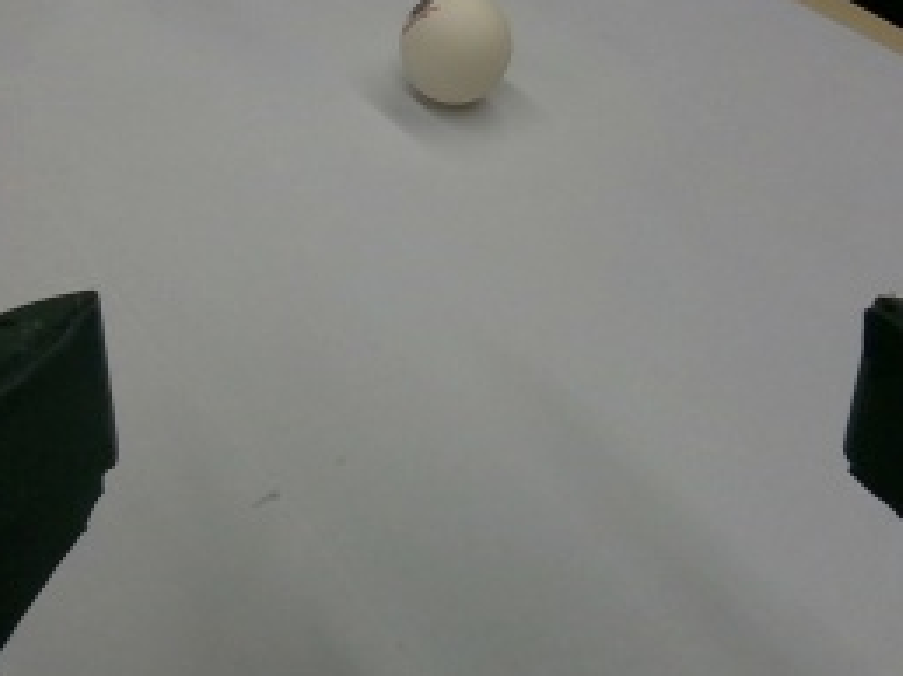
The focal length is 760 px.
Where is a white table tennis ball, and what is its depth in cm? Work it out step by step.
Position in the image: (456, 33)
Opposite edges: (400, 47), (509, 47)
Apparent size = 509 - 400 = 109 px
Actual size ~ 3.7 cm
Depth = focal length * actual size / apparent size = 760 * 3.7 / 109 = 25.8 cm
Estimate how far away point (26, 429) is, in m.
0.07
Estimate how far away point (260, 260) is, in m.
0.21
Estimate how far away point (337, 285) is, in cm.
21.1
